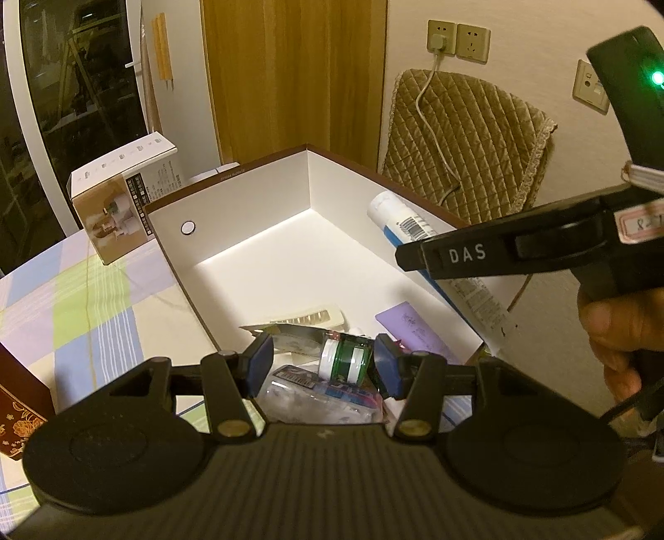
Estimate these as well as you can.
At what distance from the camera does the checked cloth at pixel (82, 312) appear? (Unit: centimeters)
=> Approx. 34.8 cm
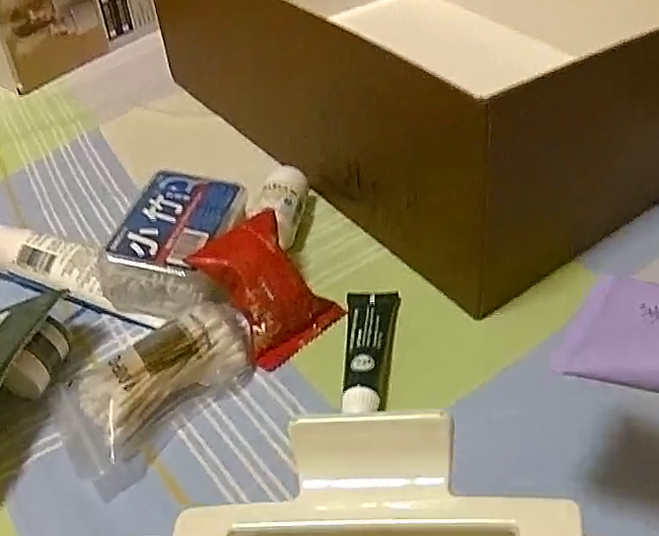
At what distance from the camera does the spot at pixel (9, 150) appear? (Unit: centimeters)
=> Approx. 52.9 cm
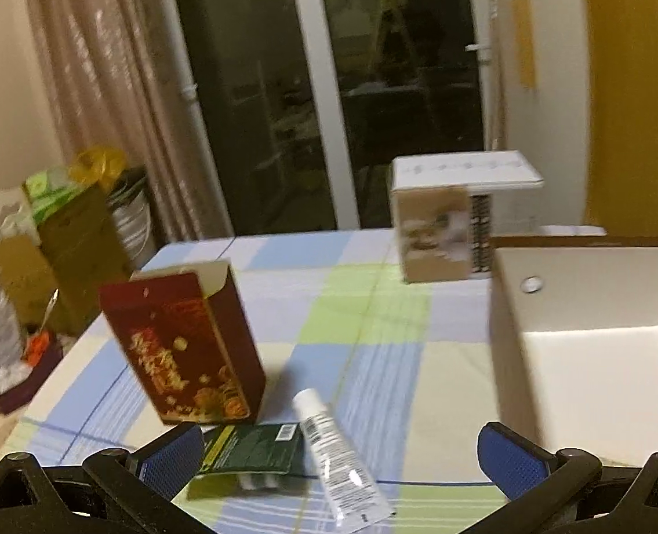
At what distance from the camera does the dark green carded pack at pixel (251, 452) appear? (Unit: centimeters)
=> Approx. 34.6 cm
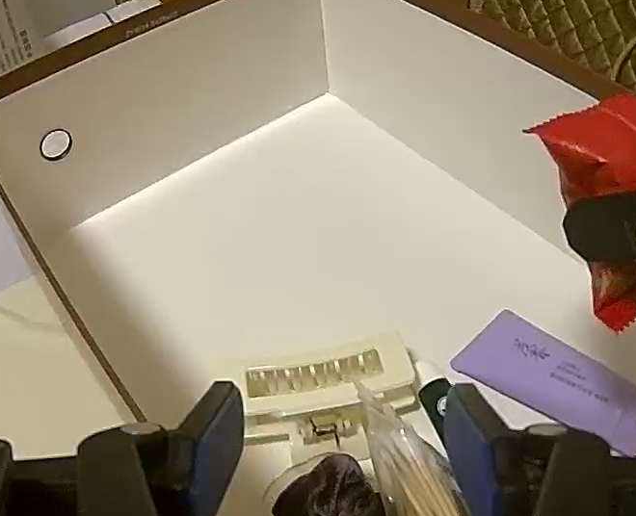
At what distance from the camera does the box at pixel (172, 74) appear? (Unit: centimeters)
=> Approx. 42.4 cm
